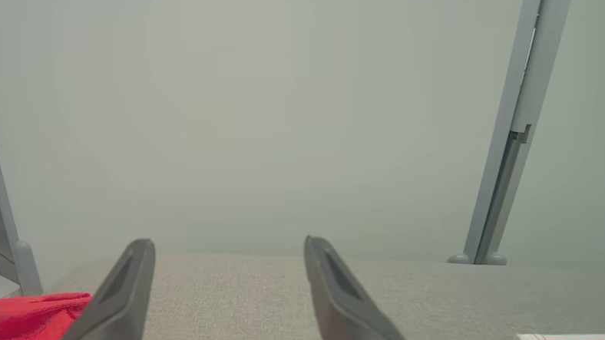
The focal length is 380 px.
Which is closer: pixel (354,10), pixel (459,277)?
pixel (459,277)
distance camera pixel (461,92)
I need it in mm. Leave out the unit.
731
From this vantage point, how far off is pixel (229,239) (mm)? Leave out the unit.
779
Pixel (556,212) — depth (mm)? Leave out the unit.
808
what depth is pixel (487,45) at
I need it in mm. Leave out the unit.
713
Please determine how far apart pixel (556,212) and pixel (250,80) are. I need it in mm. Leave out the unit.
642
